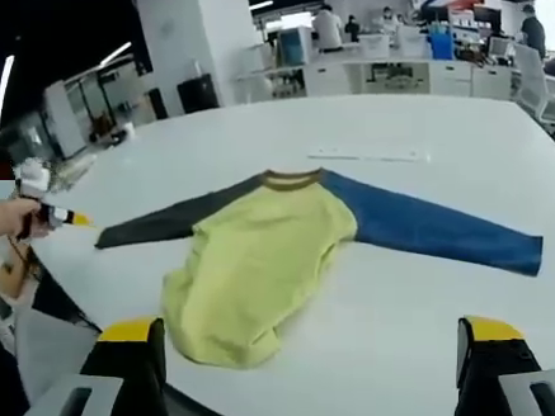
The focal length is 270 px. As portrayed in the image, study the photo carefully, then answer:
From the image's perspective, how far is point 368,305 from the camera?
0.999ft

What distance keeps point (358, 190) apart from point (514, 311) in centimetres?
34.7

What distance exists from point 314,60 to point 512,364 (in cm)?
271.1

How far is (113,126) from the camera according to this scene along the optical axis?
18.313 feet

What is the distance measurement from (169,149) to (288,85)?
3.50 metres

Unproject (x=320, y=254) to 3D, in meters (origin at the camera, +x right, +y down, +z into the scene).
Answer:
(0.059, 0.065, 0.369)

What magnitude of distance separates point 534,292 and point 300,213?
0.40 meters

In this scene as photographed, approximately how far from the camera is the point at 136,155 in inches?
43.96

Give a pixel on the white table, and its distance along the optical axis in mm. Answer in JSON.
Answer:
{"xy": [442, 343], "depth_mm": 230}

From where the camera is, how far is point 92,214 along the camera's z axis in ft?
2.41

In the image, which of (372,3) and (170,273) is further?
(372,3)

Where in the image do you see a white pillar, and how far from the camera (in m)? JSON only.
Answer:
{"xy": [193, 32], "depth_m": 2.435}

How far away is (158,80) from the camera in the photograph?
3028mm

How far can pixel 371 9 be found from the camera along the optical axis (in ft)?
15.25

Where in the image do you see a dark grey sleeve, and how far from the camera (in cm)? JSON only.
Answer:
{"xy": [163, 223], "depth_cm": 57.3}

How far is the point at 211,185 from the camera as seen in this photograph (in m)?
0.67

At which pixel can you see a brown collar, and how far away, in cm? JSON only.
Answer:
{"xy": [290, 179], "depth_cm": 57.4}

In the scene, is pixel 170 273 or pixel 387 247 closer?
pixel 387 247

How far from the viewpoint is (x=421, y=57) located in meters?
1.86

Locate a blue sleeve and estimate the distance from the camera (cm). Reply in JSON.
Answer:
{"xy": [442, 231], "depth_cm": 35.6}

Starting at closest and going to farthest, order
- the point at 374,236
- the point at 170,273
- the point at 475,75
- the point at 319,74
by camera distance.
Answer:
1. the point at 374,236
2. the point at 170,273
3. the point at 475,75
4. the point at 319,74

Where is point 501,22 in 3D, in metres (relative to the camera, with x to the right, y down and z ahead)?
(3.731, -3.284, 2.561)

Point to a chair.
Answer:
(532, 89)
